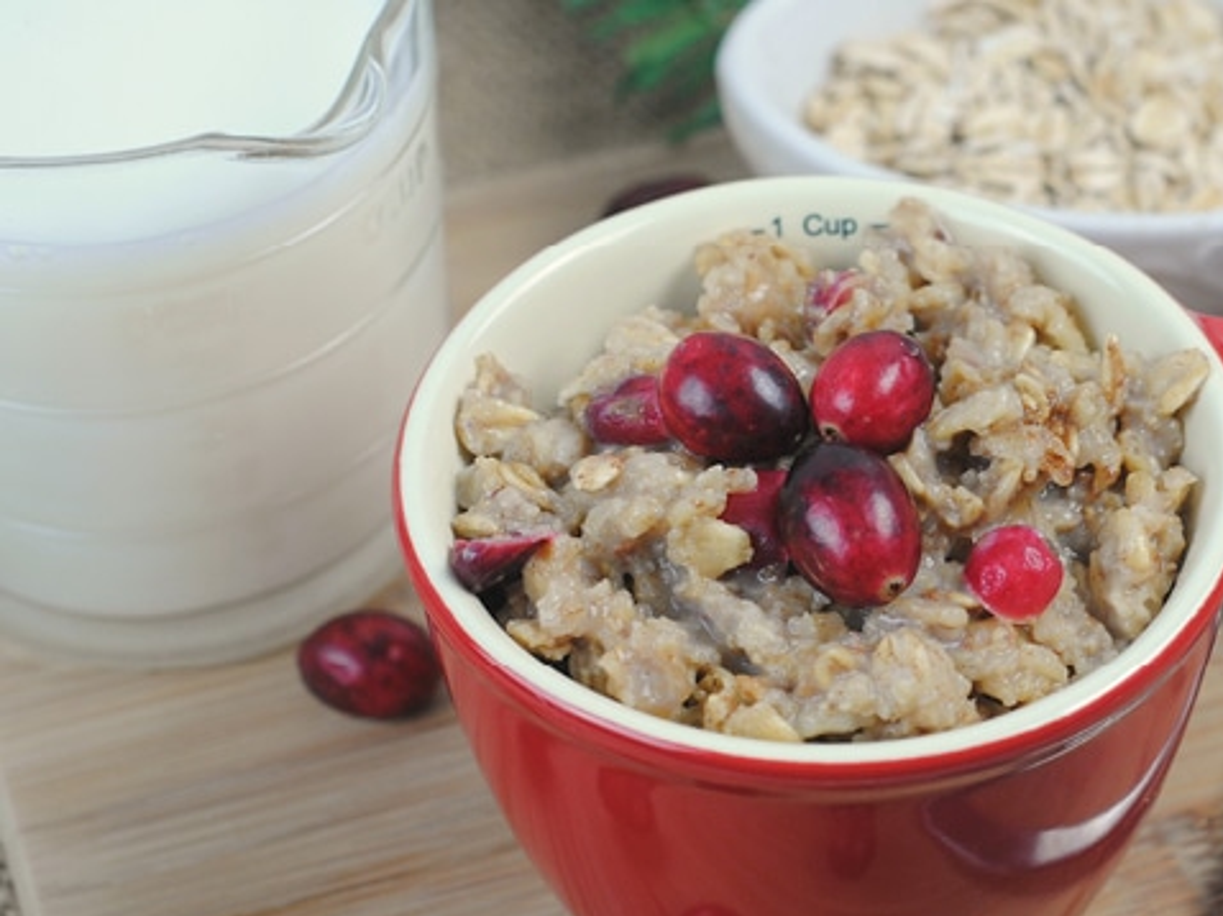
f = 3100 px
spatial distance the surface at (528, 446) to the cranberry at (850, 525):
4.2 centimeters.
the white mug interior at (820, 223) distance to camera:
36.1 centimeters.
straight-line distance the red mug at (927, 809) to the oatmeal at (919, 507):
3.5 centimeters.
the cranberry at (850, 525) observed depth:
31.3 centimeters.
distance between the surface at (1137, 449) and the white mug interior at (820, 223):
5.1 centimeters.
the oatmeal at (919, 507) z-depth:
32.8 centimeters.
the red mug at (927, 809) depth from viewpoint:
31.2 centimeters.
lens-to-surface at (528, 446) distance:
33.5 centimeters.
